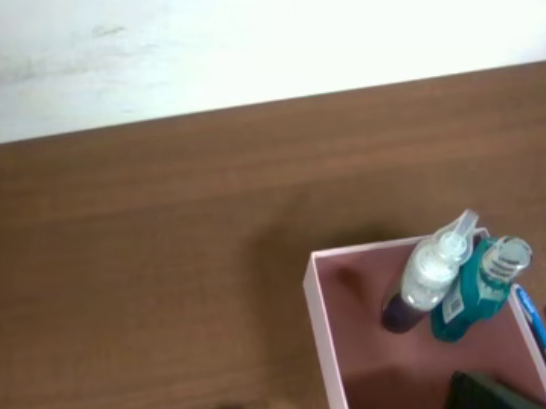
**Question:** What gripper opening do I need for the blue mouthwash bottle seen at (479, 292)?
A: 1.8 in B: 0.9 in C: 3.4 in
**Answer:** A

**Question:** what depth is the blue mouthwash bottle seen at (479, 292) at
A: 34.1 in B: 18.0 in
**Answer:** B

